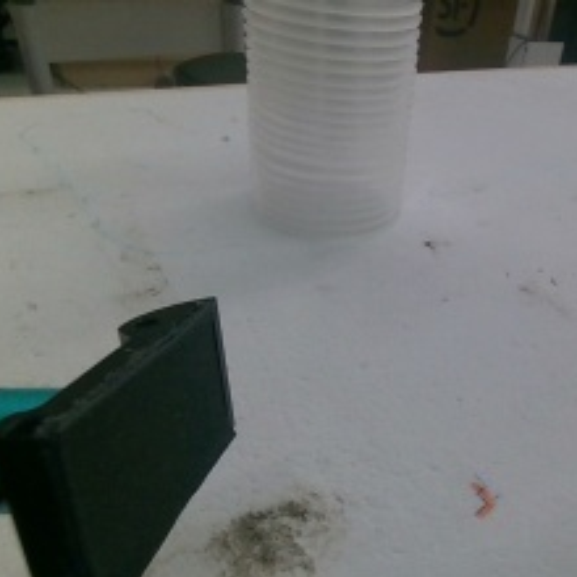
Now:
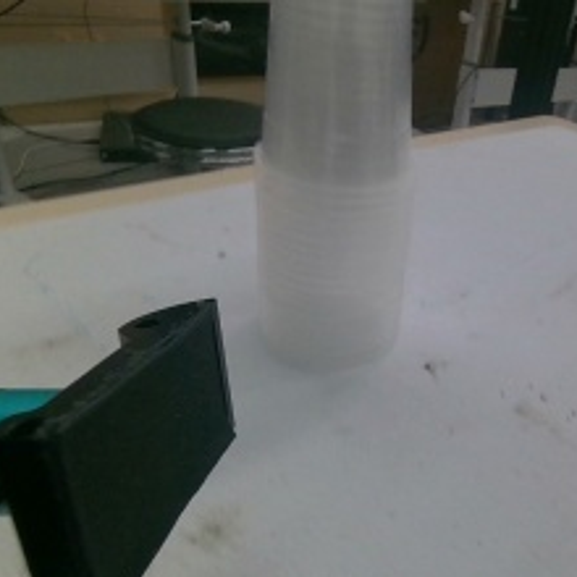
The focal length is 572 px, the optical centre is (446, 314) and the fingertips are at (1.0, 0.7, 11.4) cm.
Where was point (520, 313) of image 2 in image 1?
[538, 210]
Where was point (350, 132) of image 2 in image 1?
out of view
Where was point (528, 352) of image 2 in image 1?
[542, 243]
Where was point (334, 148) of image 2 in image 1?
out of view
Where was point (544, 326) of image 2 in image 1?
[563, 223]
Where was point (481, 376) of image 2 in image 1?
[486, 257]
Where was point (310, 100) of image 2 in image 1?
out of view
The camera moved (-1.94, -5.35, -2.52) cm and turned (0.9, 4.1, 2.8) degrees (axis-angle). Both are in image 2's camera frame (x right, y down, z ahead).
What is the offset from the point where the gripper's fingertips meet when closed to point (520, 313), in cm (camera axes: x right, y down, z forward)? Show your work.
Same point in image 1: (538, 210)
Lens distortion: small
With the camera's turn undone = (538, 210) rotated by (-0.9, -4.1, -2.8) degrees = (491, 217)
Shift in y = 217 - 313 = -96 px
Pixels from centre = 217 - 314 = -97 px
Depth = (focal length * move down - pixels from centre * move ahead) / shift = (572 * (-5.35) - (-97) * (-2.52)) / (-96) = (-3060.2 - 244.44) / (-96) = -3304.64 / (-96) = 34.4 cm
Right of the camera = (x - centre x) * depth / focal length = (520 - 446) * 34.4 / 572 = 4.5 cm
Down from the camera = (y - centre y) * depth / focal length = (313 - 314) * 34.4 / 572 = -0.1 cm
From the fingertips = (right, down, depth) - fingertips = (4.5, -0.1, 34.4) - (1.0, 0.7, 11.4) = (3.5, -0.8, 23.0) cm
Between the fingers? no
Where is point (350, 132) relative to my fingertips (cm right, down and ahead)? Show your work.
Same point in image 1: out of view, so can't triangulate
Estimated depth: about 21.8 cm
Right of the camera = (x - centre x) * depth / focal length = (350 - 446) * 21.8 / 572 = -3.7 cm
Down from the camera = (y - centre y) * depth / focal length = (132 - 314) * 21.8 / 572 = -6.9 cm
From the fingertips = (right, down, depth) - fingertips = (-3.7, -6.9, 21.8) - (1.0, 0.7, 11.4) = (-4.7, -7.6, 10.4) cm
Between the fingers? no
